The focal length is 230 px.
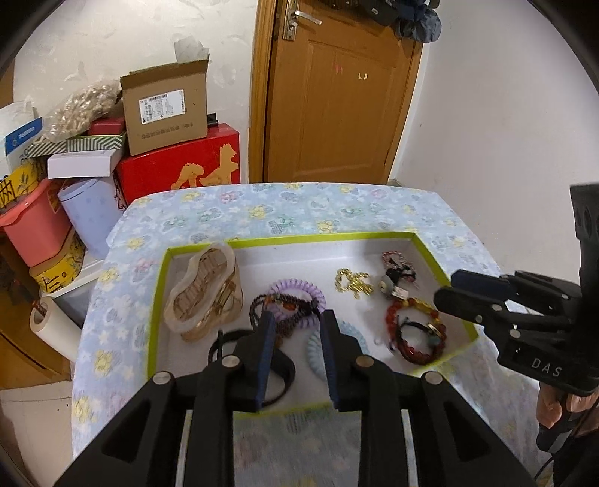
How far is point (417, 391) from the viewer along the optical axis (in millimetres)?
60

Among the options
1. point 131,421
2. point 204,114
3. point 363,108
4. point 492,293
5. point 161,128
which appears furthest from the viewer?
point 363,108

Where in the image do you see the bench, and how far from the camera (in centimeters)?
(262, 210), 30.6 centimeters

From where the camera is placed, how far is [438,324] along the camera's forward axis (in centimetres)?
19.5

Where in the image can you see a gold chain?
[354,281]

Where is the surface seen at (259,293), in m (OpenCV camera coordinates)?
(-0.034, 0.034, 0.211)

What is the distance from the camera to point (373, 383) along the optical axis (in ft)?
0.205

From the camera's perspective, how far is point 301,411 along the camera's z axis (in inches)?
5.57

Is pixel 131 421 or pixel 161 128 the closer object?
pixel 131 421

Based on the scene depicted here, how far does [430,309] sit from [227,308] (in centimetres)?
19.8

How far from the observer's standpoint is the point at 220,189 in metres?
0.334

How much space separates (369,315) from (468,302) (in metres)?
0.102

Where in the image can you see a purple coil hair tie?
(300,290)

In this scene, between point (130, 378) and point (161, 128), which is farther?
point (161, 128)

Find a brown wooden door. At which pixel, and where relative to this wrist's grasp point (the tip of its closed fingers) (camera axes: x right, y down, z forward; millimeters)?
(337, 94), offset (178, -729, 662)

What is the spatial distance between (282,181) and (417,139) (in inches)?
35.32

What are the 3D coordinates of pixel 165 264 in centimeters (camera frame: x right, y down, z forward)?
(-11.9, 0.7, 18.7)

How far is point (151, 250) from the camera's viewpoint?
23.6 centimetres

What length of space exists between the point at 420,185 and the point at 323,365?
141.7 cm

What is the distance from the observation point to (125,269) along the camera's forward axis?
21.2cm

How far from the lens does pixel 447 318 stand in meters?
0.197

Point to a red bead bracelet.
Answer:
[416,330]

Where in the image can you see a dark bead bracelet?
(277,305)
